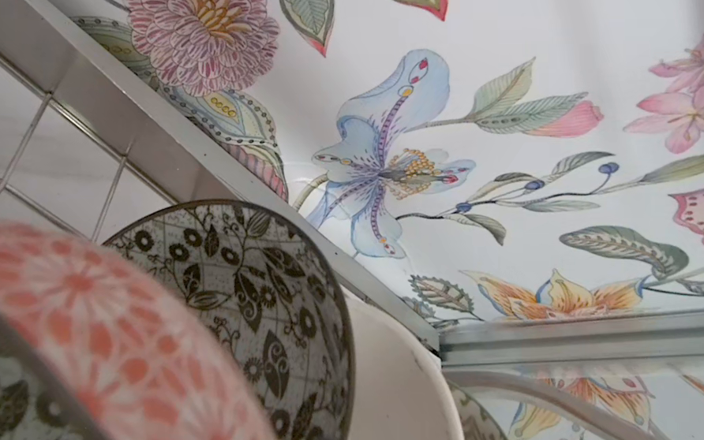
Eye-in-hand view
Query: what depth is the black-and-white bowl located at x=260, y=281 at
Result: 7.6 inches
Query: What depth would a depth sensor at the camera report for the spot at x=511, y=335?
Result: 24.3 inches
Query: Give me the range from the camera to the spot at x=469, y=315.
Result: 24.6 inches
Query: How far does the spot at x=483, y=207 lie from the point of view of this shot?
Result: 17.5 inches
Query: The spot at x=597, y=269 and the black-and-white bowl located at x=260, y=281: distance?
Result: 15.8 inches
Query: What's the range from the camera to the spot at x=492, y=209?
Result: 17.6 inches
